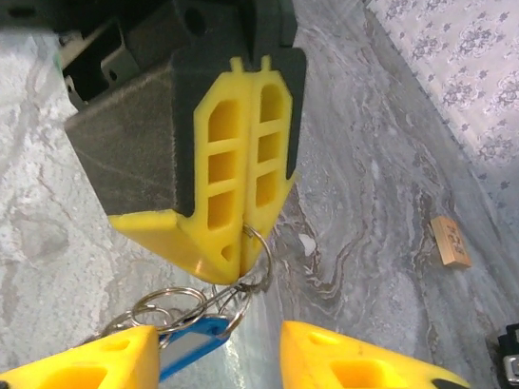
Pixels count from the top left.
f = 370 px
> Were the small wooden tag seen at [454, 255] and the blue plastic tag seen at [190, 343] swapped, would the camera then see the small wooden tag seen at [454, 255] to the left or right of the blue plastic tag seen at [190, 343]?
Left.
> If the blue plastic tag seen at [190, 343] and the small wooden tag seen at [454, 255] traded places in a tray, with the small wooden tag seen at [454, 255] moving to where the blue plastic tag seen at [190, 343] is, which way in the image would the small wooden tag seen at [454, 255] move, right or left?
Left.
